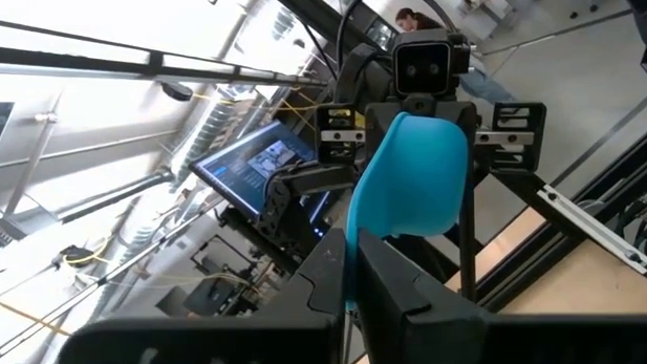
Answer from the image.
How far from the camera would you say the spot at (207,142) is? About 4.58 m.
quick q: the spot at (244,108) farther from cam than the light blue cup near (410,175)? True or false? true
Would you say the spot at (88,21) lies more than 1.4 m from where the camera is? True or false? true
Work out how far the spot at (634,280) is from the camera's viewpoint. The depth is 0.41 m.
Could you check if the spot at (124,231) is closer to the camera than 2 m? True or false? false
